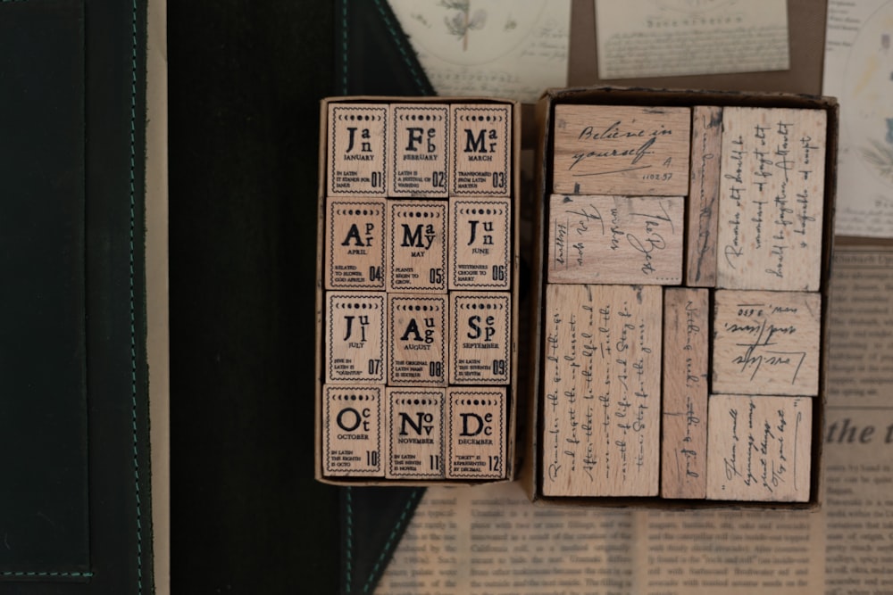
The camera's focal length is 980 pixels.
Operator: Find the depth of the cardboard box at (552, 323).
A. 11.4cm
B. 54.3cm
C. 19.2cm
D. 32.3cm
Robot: D
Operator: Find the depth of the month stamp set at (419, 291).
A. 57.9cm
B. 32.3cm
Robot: B
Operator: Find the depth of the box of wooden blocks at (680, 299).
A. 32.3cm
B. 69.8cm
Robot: A
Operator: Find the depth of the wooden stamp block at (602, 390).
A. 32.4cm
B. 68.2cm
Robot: A
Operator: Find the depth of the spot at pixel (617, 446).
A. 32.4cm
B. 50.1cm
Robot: A
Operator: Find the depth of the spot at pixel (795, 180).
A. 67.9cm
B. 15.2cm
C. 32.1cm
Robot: C
